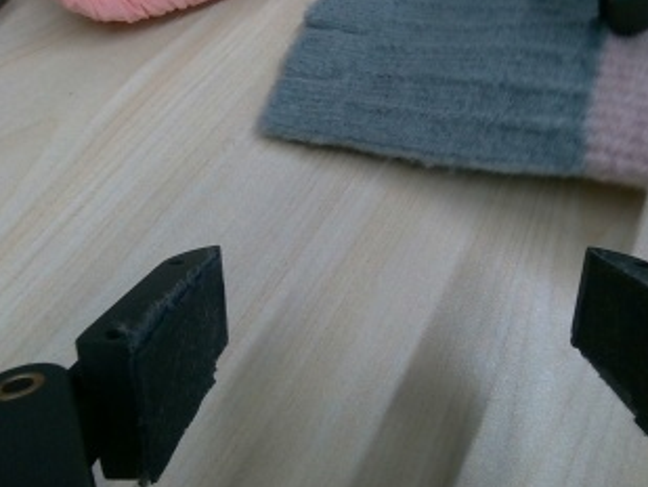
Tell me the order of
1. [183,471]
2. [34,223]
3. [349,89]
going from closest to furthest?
[183,471], [34,223], [349,89]

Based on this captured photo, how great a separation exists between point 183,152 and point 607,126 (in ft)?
0.411

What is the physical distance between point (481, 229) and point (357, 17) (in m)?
0.090

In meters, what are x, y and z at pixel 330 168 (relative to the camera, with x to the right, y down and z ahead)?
(0.002, -0.024, 0.147)

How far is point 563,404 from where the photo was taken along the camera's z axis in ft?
0.388

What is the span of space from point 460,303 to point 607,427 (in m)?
0.051

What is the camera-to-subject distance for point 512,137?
0.130 metres

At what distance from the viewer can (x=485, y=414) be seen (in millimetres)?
116

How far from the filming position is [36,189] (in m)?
0.137

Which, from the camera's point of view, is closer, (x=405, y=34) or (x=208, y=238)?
(x=208, y=238)

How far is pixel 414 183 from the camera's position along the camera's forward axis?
147 mm

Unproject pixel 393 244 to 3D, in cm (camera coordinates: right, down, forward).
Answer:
(2.1, 0.0, 13.7)

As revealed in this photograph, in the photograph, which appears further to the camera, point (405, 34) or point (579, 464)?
point (405, 34)

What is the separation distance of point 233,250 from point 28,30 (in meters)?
0.111

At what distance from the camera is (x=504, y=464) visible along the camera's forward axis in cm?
11.1

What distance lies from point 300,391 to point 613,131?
110 millimetres

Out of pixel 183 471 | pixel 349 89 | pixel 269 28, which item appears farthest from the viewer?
pixel 269 28

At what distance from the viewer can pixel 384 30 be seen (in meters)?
0.160

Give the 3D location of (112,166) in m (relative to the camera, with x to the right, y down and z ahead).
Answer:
(-0.063, -0.023, 0.142)

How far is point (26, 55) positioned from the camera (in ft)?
0.522

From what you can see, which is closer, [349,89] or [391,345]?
[391,345]

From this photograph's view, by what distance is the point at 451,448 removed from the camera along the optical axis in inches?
4.42
